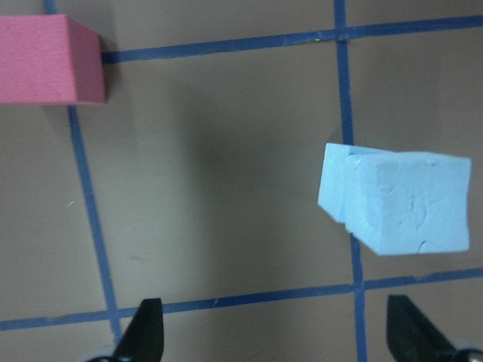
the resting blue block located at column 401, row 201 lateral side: right
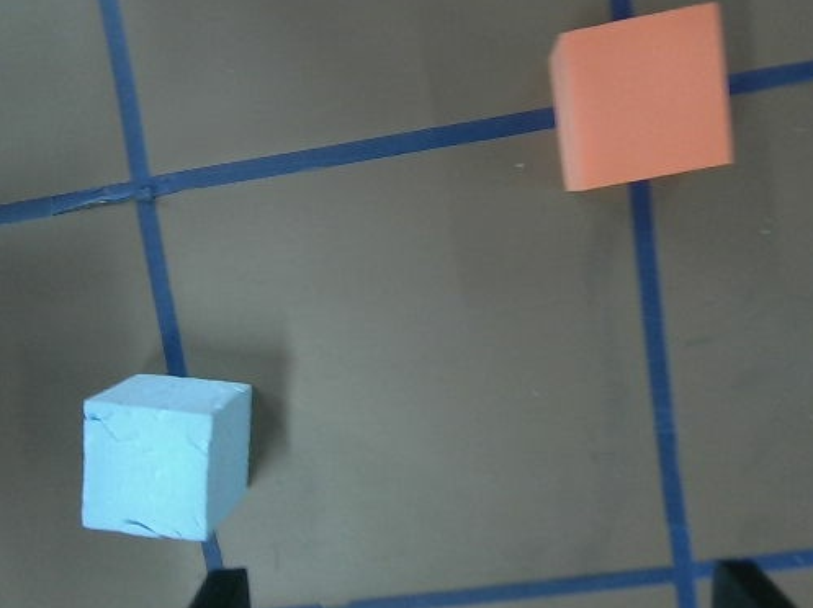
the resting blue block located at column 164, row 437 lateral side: left
